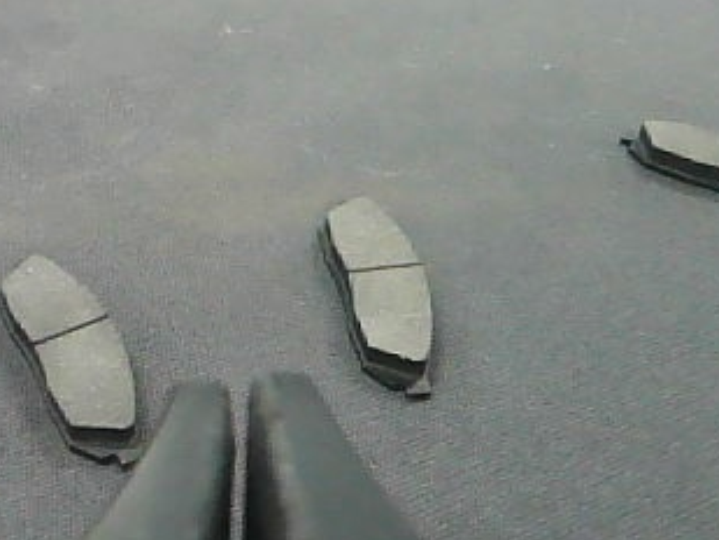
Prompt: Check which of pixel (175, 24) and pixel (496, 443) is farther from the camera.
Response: pixel (175, 24)

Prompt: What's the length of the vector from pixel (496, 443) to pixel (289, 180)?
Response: 17.0 cm

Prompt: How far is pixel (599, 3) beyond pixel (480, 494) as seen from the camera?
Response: 27.7 cm

